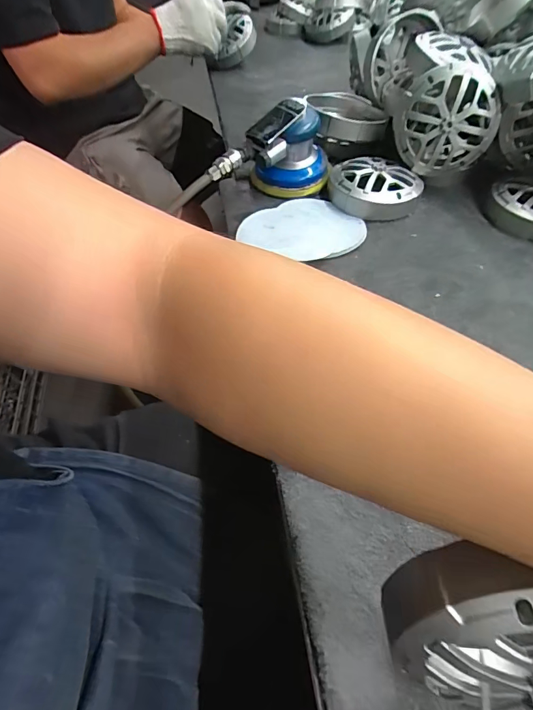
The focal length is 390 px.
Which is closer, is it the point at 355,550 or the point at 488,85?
the point at 355,550

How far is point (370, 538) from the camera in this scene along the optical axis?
26.9 cm

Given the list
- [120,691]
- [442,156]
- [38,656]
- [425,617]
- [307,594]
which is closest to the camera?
[425,617]

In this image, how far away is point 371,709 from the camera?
8.52 inches

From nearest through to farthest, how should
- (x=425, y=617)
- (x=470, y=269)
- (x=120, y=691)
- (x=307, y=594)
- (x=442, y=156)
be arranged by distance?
(x=425, y=617) → (x=307, y=594) → (x=120, y=691) → (x=470, y=269) → (x=442, y=156)

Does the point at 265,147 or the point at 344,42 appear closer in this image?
the point at 265,147

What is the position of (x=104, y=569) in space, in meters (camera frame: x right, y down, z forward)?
(-0.127, 0.167, 0.305)

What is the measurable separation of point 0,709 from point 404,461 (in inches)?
8.49

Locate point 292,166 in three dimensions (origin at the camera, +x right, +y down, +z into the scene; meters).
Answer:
(0.035, -0.253, 0.525)

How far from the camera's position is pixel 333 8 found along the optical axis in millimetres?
864

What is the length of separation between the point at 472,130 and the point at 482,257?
0.524ft

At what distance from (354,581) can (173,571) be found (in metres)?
0.178

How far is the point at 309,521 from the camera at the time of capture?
0.276m

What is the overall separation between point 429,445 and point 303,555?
16.0cm

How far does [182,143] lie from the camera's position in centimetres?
114.5

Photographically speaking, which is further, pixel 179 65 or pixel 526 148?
pixel 179 65

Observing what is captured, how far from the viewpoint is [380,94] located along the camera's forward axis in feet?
1.924

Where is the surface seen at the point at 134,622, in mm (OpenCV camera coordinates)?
(-101, 205, 300)

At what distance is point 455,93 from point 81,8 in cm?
76.8

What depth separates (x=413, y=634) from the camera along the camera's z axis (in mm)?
169

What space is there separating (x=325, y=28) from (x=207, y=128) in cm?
36.7

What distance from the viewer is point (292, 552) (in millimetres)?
265

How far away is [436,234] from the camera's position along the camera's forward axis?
483 millimetres
